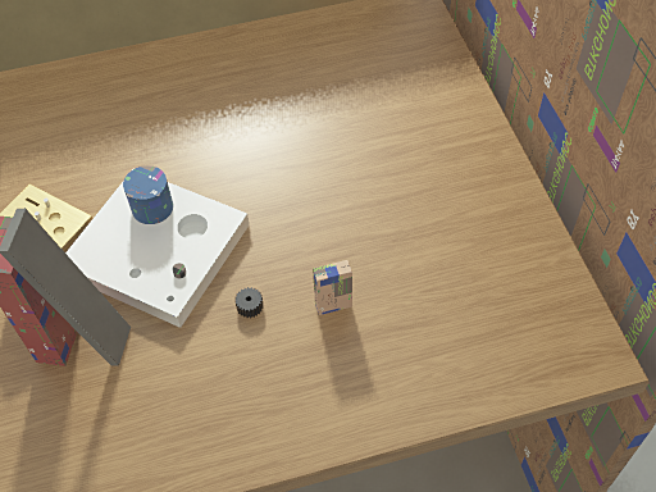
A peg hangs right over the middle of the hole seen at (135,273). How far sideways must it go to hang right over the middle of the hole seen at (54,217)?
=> Around 149 millimetres
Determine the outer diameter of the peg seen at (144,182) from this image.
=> Around 52 millimetres
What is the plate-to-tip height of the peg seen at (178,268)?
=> Around 10 millimetres
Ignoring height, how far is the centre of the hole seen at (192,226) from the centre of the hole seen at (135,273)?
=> Around 90 millimetres
